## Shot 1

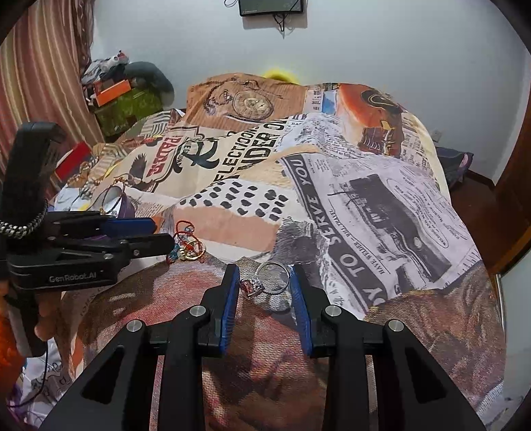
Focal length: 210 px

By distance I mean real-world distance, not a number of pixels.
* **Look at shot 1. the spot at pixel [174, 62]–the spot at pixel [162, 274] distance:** 1.76 m
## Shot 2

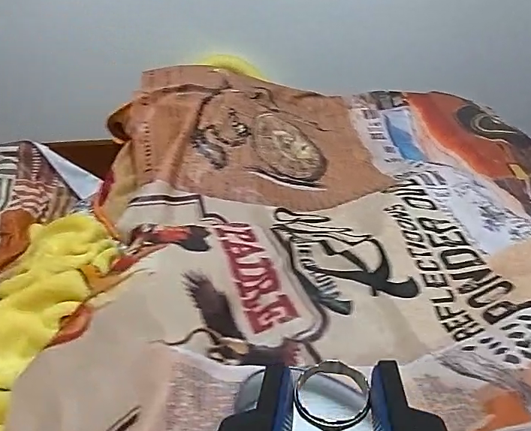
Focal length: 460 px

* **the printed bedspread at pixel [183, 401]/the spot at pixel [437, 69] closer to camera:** the printed bedspread at pixel [183, 401]
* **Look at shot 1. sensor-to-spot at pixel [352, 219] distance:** 0.22 m
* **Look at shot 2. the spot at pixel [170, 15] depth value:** 1.36 m
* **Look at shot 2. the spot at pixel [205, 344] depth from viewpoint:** 0.29 m
